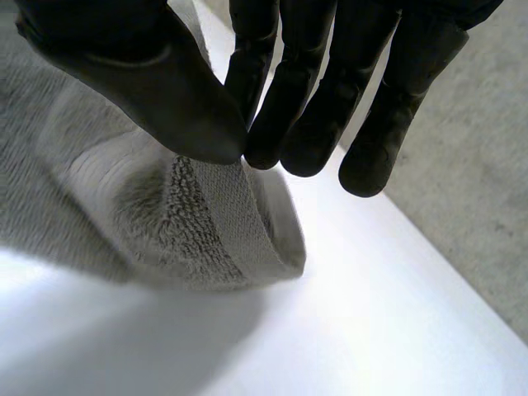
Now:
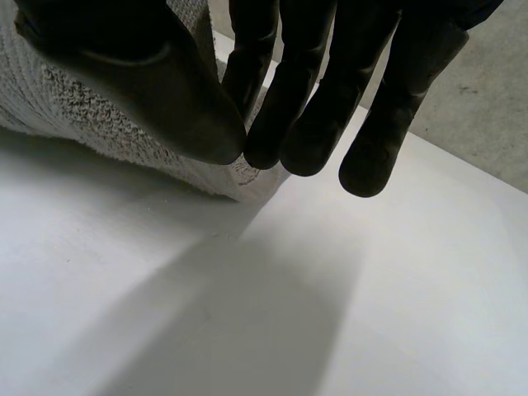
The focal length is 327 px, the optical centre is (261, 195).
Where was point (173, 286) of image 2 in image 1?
out of view
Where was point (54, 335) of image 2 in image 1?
out of view
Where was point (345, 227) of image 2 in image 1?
[346, 378]
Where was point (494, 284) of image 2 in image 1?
out of view
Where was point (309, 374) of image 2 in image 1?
out of view
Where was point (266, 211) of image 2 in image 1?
[274, 343]
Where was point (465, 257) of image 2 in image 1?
out of view
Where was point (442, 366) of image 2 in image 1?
out of view
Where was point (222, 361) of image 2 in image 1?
out of view
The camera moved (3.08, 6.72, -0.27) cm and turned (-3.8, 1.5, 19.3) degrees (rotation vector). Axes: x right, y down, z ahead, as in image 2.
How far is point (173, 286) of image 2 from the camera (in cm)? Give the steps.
Same point in image 1: out of view, so can't triangulate
Estimated depth ≈ 15.6 cm
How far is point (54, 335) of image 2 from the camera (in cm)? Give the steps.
Same point in image 1: out of view, so can't triangulate
Estimated depth ≈ 12.3 cm
